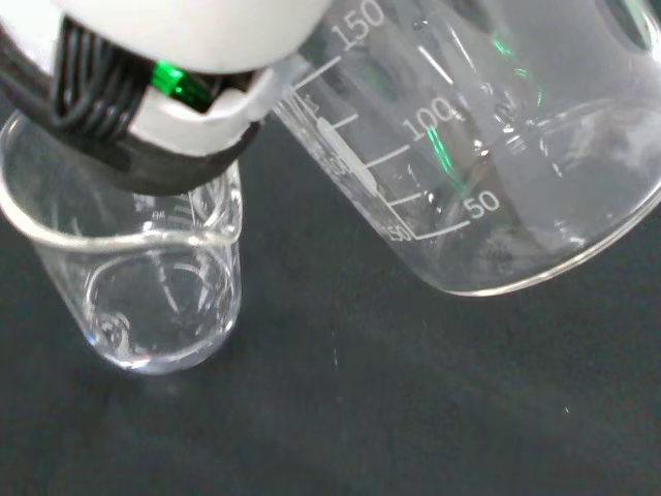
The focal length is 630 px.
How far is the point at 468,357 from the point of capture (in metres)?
0.271

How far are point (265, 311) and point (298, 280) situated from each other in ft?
0.070

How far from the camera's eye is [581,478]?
0.247m

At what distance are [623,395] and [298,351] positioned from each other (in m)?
0.137

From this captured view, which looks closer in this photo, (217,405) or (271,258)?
(217,405)

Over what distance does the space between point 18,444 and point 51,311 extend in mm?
55

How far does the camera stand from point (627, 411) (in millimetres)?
264

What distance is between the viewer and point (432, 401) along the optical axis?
25.8cm

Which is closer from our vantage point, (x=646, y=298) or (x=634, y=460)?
(x=634, y=460)

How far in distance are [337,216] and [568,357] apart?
121mm

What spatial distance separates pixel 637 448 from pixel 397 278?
119 mm

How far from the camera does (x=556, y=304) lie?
28.9cm

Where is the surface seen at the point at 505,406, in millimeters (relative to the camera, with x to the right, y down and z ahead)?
(70, 65, 260)

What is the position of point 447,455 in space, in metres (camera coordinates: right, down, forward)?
(0.044, 0.080, 0.247)

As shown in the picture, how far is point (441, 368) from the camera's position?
0.874ft

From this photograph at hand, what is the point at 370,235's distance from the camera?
30.0cm

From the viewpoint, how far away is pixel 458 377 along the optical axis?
265 mm

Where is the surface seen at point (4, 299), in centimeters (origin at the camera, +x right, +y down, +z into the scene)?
(-13.6, 2.1, 26.4)

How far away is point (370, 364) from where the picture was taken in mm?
264

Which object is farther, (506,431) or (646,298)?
(646,298)

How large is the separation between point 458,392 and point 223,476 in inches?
3.90
